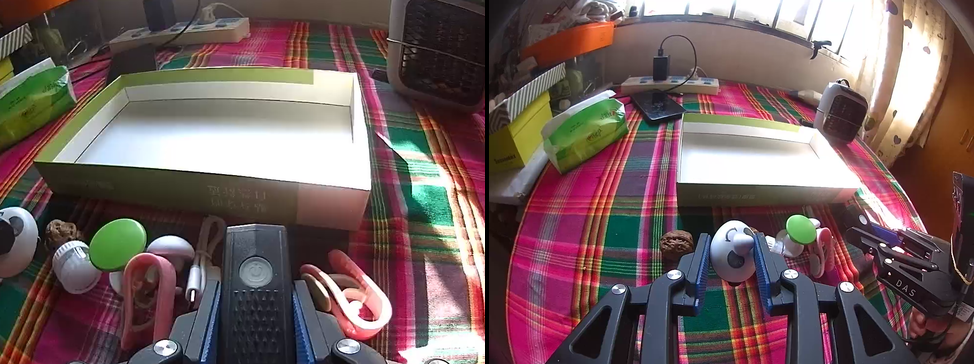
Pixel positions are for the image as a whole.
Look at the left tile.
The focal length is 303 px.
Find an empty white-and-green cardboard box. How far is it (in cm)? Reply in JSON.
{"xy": [206, 139], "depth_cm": 23.9}
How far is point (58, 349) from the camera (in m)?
0.13
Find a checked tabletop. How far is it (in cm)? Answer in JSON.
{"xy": [476, 228], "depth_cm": 16.3}
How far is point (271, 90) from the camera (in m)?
0.26
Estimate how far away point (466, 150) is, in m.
0.22
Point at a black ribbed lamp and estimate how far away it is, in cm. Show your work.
Location: (257, 302)
Edges: (220, 302), (292, 302)
Span in the image = 292 - 220 = 72 px
Actual span ≈ 2.6 cm
Distance = focal length * actual span / span in the image = 303 * 2.6 / 72 = 10.9 cm
